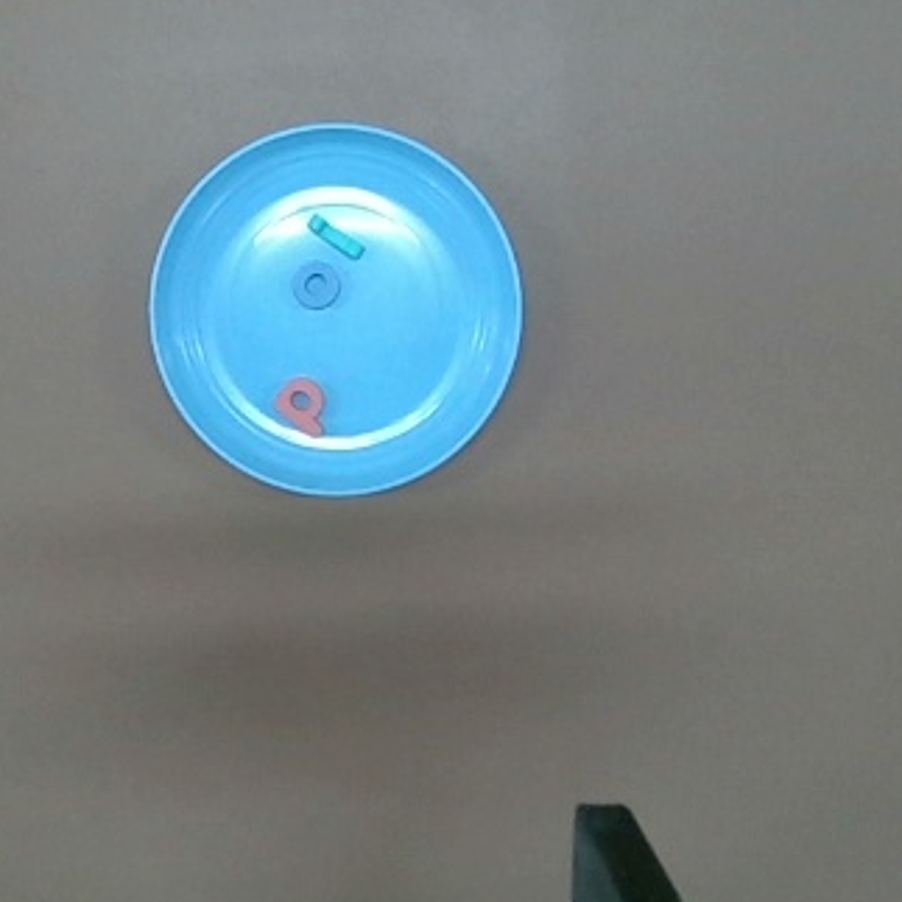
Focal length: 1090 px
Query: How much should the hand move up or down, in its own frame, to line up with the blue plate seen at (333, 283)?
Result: The gripper should go 9.8 cm up.
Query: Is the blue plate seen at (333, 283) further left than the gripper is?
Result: no
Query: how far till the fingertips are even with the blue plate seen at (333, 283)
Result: It's 43.3 cm.
